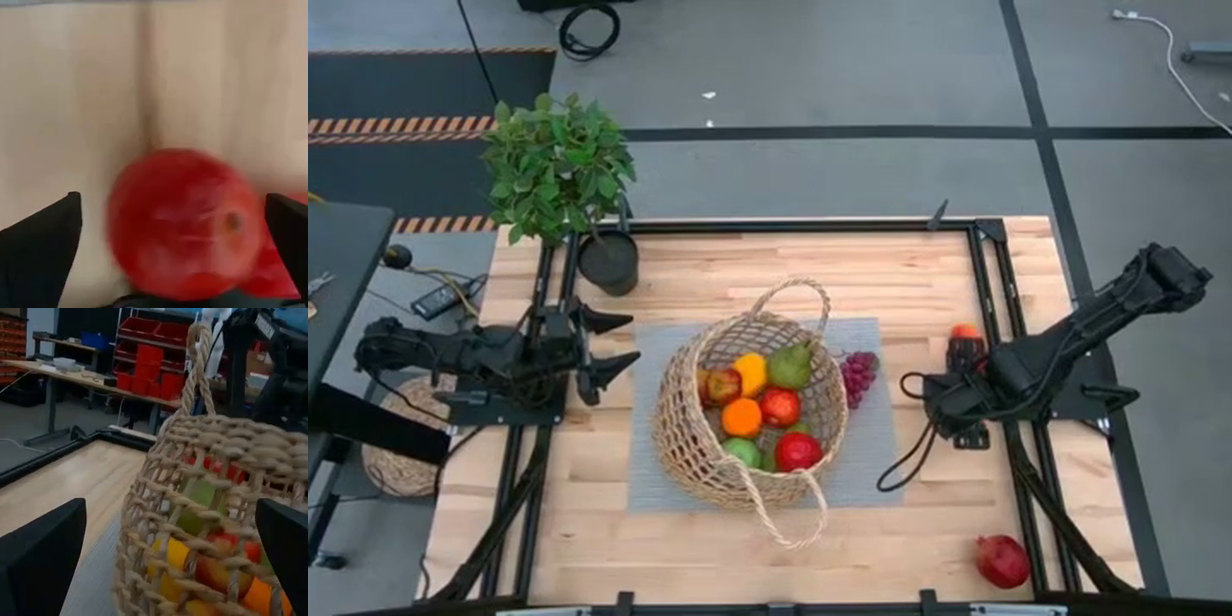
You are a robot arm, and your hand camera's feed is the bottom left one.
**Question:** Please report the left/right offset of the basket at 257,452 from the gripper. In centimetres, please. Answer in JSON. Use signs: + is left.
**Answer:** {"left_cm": -5.8}

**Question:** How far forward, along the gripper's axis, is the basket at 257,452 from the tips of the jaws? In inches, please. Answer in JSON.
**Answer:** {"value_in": 2.9}

